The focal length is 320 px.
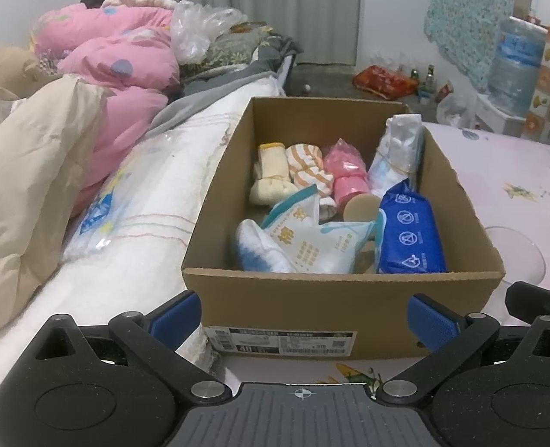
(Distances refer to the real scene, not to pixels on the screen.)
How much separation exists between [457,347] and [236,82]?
61.2 cm

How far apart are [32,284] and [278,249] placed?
0.791ft

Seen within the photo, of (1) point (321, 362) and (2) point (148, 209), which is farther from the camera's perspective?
(2) point (148, 209)

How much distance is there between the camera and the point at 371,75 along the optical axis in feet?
6.685

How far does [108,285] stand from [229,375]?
0.123 metres

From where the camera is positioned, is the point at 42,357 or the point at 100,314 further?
the point at 100,314

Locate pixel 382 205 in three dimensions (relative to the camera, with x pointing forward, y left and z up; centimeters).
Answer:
(28.7, -9.9, 1.6)

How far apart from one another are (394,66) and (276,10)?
113.2cm

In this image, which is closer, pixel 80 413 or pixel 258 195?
pixel 80 413

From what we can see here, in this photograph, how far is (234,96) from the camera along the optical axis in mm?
544

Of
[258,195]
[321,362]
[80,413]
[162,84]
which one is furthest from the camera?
[162,84]

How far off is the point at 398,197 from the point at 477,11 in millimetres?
1938

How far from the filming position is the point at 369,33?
90.44 inches

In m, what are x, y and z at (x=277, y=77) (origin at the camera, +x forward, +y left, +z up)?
(0.824, 0.000, 0.396)

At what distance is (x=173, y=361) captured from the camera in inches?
2.88

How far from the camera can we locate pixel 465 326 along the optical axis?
8.4 cm

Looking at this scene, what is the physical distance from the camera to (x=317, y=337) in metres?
0.219

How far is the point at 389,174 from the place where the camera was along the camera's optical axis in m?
0.352

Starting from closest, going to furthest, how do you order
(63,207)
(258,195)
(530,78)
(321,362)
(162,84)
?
(321,362) < (63,207) < (258,195) < (162,84) < (530,78)

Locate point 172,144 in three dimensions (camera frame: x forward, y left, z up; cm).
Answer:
(39.6, 13.3, 10.1)

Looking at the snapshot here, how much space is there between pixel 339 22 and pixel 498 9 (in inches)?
61.48

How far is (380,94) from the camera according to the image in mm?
2003

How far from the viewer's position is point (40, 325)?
0.720 feet
